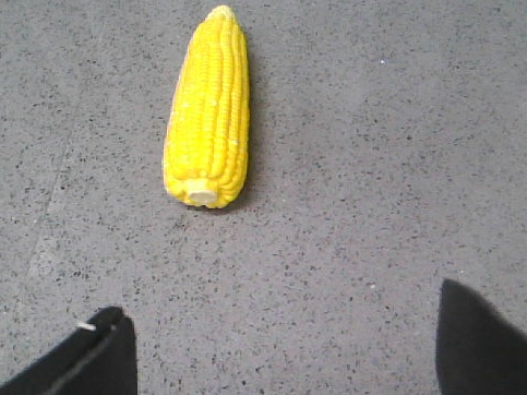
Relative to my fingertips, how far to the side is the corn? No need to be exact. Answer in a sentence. It comes to 5 centimeters left.
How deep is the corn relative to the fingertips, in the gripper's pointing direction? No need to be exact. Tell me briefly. About 21 centimeters along the axis.
